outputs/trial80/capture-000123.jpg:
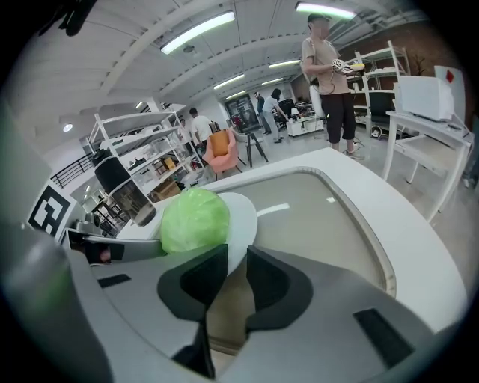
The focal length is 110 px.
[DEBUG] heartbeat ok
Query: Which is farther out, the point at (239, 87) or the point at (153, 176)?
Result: point at (239, 87)
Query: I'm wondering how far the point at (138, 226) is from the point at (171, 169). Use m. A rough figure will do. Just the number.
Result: 2.2
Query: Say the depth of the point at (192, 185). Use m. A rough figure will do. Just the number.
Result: 2.1
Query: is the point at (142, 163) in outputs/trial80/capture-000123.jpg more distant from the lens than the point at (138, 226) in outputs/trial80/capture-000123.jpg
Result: yes
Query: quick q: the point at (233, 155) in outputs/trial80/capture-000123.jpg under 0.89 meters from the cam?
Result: no
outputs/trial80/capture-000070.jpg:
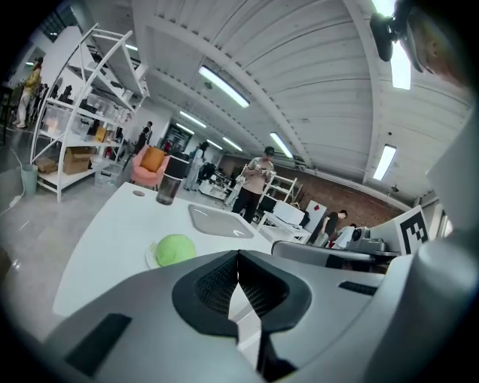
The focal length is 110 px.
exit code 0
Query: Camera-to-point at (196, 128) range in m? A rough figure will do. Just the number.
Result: 5.0
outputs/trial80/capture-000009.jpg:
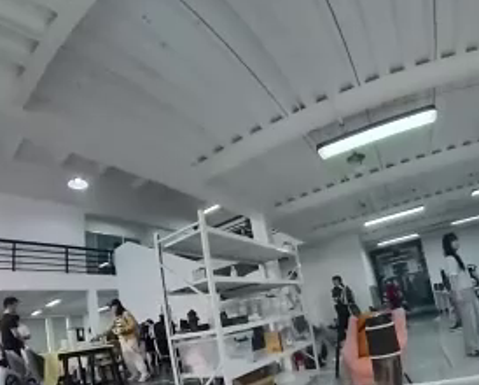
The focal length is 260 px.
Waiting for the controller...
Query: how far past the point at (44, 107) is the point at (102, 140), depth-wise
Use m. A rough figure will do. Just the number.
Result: 0.5
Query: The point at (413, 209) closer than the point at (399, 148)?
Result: no
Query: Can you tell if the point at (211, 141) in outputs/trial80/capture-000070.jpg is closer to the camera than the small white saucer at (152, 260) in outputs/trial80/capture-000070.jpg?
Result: no
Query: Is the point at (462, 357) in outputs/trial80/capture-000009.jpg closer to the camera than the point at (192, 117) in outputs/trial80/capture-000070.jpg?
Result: yes
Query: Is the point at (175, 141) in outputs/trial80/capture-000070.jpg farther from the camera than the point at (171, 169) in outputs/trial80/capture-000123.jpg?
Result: yes
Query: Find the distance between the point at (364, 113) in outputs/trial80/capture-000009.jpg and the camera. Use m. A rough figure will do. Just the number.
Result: 2.8
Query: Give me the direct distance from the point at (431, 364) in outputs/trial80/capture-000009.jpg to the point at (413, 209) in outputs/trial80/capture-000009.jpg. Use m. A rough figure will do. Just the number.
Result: 3.0
